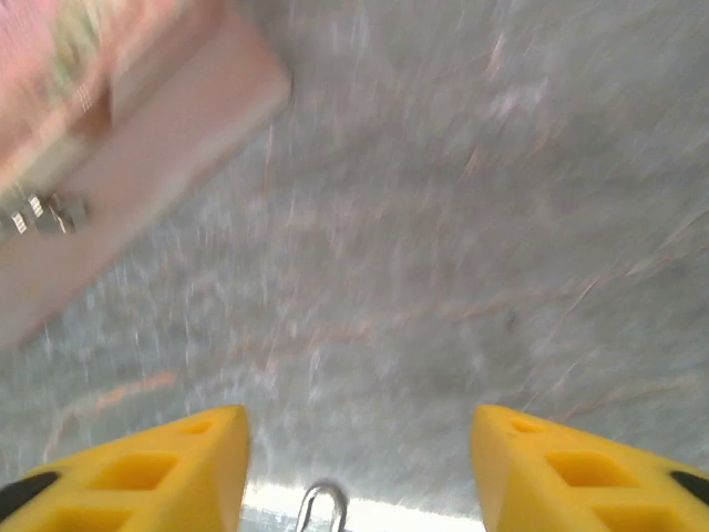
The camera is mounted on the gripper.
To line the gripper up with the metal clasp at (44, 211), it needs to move 13.9 cm to the left.
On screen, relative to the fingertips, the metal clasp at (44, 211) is higher.
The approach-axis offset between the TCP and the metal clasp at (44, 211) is 11.2 cm.
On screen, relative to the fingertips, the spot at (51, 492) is lower.
